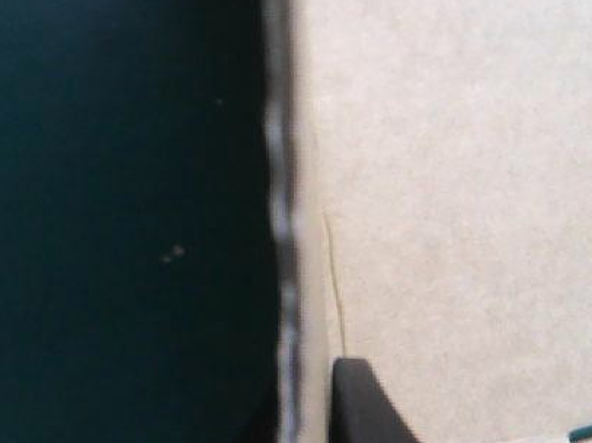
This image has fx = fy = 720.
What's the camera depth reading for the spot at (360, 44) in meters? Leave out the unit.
0.150
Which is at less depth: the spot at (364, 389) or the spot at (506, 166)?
spot at (364, 389)
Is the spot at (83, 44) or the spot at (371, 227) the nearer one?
spot at (83, 44)
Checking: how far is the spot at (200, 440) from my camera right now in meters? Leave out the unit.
0.166
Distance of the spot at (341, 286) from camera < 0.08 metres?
No
